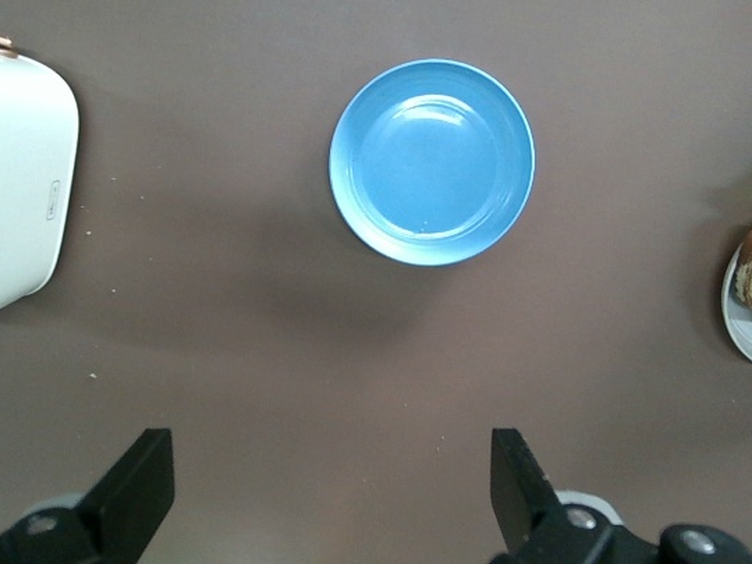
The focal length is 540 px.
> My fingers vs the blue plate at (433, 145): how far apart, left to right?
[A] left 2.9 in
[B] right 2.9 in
[B]
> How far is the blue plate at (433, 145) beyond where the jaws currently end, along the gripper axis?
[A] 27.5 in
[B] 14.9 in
[B]
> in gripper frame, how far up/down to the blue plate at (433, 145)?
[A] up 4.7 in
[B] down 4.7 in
[A]
